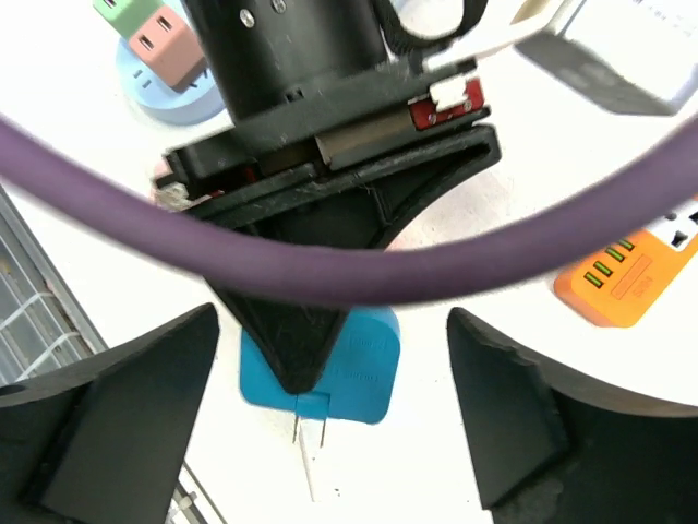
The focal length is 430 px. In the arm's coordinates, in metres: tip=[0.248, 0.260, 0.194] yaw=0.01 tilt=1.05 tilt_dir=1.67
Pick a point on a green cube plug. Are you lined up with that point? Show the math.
Green cube plug: at (124, 15)
Going straight down, the gripper lands at: (331, 315)
Error right in the picture ≈ -0.172 m
Error up in the picture ≈ 0.217 m
Picture right, in the arm's axes = (cos(yaw), sin(yaw)) = (cos(0.01), sin(0.01)) = (1.000, 0.010)
Picture up, in the arm's axes = (-sin(yaw), cos(yaw)) = (-0.010, 1.000)
Move = error right * picture right + error up * picture up = -0.172 * (1.000, 0.010) + 0.217 * (-0.010, 1.000) = (-0.174, 0.215) m
Target = tip + move = (0.248, 0.260) + (-0.174, 0.215) = (0.074, 0.475) m
Length of the move = sqrt((-0.174)^2 + 0.215^2) = 0.277 m
Lined up (within 0.02 m)? 0.277 >= 0.02, so no
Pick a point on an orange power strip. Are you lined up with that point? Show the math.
Orange power strip: at (616, 283)
Going straight down, the gripper lands at: (331, 315)
Error right in the picture ≈ 0.159 m
Error up in the picture ≈ 0.027 m
Picture right, in the arm's axes = (cos(yaw), sin(yaw)) = (cos(0.01), sin(0.01)) = (1.000, 0.010)
Picture up, in the arm's axes = (-sin(yaw), cos(yaw)) = (-0.010, 1.000)
Move = error right * picture right + error up * picture up = 0.159 * (1.000, 0.010) + 0.027 * (-0.010, 1.000) = (0.159, 0.029) m
Target = tip + move = (0.248, 0.260) + (0.159, 0.029) = (0.407, 0.289) m
Length of the move = sqrt(0.159^2 + 0.029^2) = 0.162 m
Lined up (within 0.02 m)? 0.162 >= 0.02, so no
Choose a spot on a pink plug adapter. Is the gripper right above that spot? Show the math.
Pink plug adapter: at (166, 43)
Going straight down, the gripper lands at: (331, 315)
Error right in the picture ≈ -0.136 m
Error up in the picture ≈ 0.190 m
Picture right, in the arm's axes = (cos(yaw), sin(yaw)) = (cos(0.01), sin(0.01)) = (1.000, 0.010)
Picture up, in the arm's axes = (-sin(yaw), cos(yaw)) = (-0.010, 1.000)
Move = error right * picture right + error up * picture up = -0.136 * (1.000, 0.010) + 0.190 * (-0.010, 1.000) = (-0.138, 0.189) m
Target = tip + move = (0.248, 0.260) + (-0.138, 0.189) = (0.110, 0.449) m
Length of the move = sqrt((-0.138)^2 + 0.189^2) = 0.234 m
Lined up (within 0.02 m)? 0.234 >= 0.02, so no
